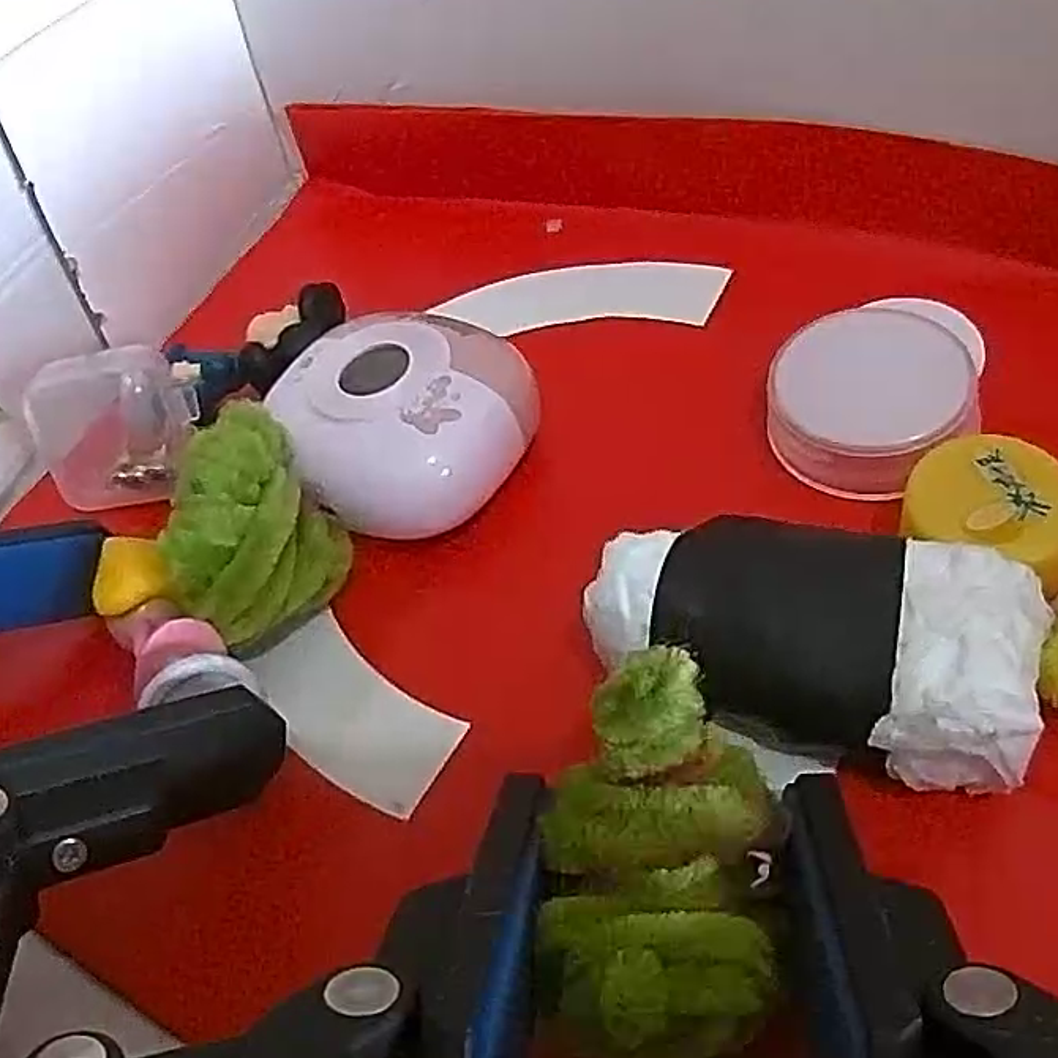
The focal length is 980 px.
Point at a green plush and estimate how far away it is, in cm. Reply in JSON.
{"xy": [259, 558], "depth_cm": 14.6}
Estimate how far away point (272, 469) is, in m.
0.150
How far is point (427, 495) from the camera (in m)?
0.158
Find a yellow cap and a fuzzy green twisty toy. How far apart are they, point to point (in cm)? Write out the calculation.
Yellow cap: at (1005, 495), depth ≈ 14.8 cm
Fuzzy green twisty toy: at (654, 957), depth ≈ 9.0 cm
Offset across the image ≈ 7.4 cm
Depth offset = 14.8 − 9.0 = 5.8 cm
Distance = √(offset across the image² + depth offset²) = √(7.4² + 5.8²) = 9.4 cm
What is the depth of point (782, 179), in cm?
20.6
